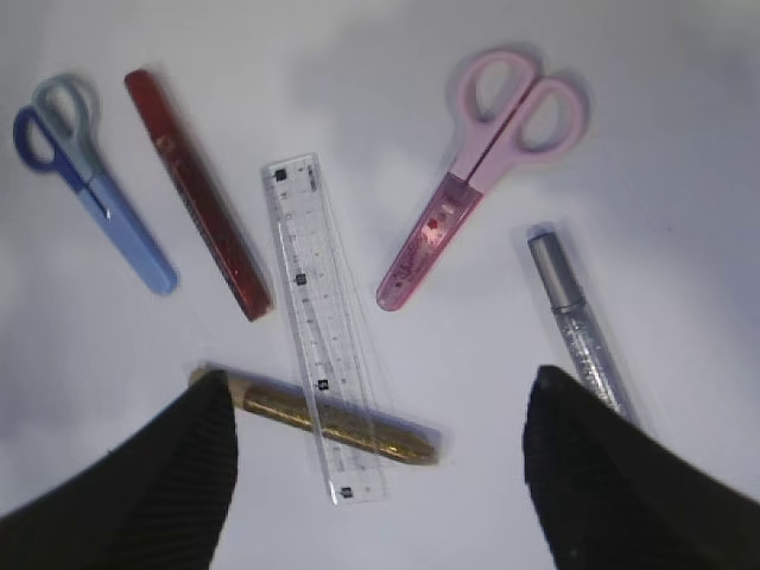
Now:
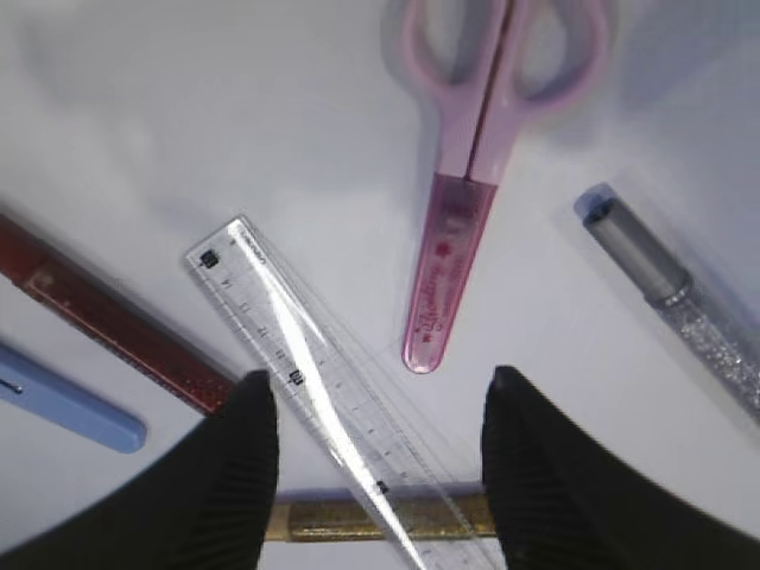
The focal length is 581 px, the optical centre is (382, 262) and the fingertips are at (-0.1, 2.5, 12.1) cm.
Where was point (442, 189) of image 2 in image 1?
[448, 183]
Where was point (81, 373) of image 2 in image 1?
[152, 222]
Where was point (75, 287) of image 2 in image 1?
[184, 157]
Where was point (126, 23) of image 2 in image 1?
out of view
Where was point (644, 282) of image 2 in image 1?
[552, 292]
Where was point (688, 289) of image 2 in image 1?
[579, 306]
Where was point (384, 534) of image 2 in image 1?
[312, 426]
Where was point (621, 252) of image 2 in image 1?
[544, 268]
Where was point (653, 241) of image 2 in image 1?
[567, 268]
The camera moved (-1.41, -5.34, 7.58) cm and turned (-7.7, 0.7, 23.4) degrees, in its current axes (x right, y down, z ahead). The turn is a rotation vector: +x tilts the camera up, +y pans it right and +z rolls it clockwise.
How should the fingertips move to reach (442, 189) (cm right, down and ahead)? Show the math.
Match in image 1: (448, 183)
Lens distortion: small
With the camera's turn undone = (448, 183) rotated by (7.7, -0.7, -23.4) degrees = (389, 85)
Disparity in y = 85 − 189 = -104 px
Pixels from centre = 85 − 262 = -177 px
Depth = (focal length × move down − pixels from centre × move ahead) / disparity = (581 × (-5.34) − (-177) × 7.58) / (-104) = (-3102.54 − (-1341.66)) / (-104) = -1760.88 / (-104) = 16.9 cm
Right of the camera = (x − centre x) × depth / focal length = (442 − 382) × 16.9 / 581 = 1.7 cm
Down from the camera = (y − centre y) × depth / focal length = (189 − 262) × 16.9 / 581 = -2.1 cm
From the fingertips = (right, down, depth) − fingertips = (1.7, -2.1, 16.9) − (-0.1, 2.5, 12.1) = (1.8, -4.6, 4.8) cm
Between the fingers? no
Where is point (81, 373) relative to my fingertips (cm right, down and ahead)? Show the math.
Match in image 1: (152, 222)
Lens distortion: small
With the camera's turn undone = (152, 222) rotated by (7.7, -0.7, -23.4) degrees = (129, 242)
Disparity in y = 242 − 373 = -131 px
Pixels from centre = 242 − 262 = -20 px
Depth = (focal length × move down − pixels from centre × move ahead) / disparity = (581 × (-5.34) − (-20) × 7.58) / (-131) = (-3102.54 − (-151.6)) / (-131) = -2950.94 / (-131) = 22.5 cm
Right of the camera ≈ -11.5 cm
Down from the camera ≈ 4.3 cm
From the fingertips = (right, down, depth) − fingertips = (-11.5, 4.3, 22.5) − (-0.1, 2.5, 12.1) = (-11.4, 1.8, 10.4) cm
Between the fingers? no
